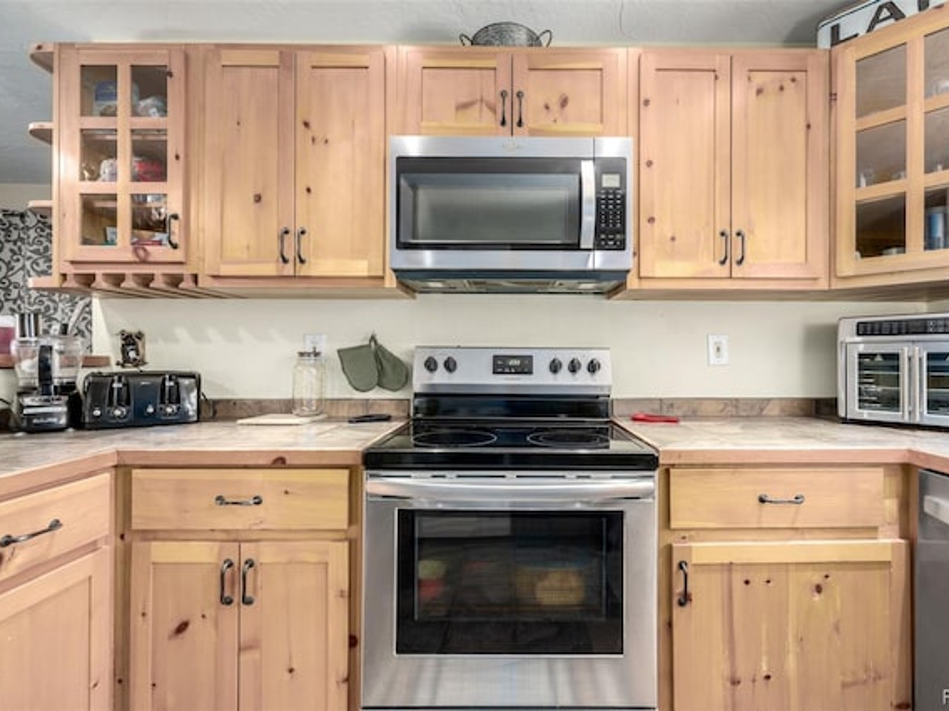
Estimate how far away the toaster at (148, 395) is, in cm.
170.9
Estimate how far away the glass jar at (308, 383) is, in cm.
199.6
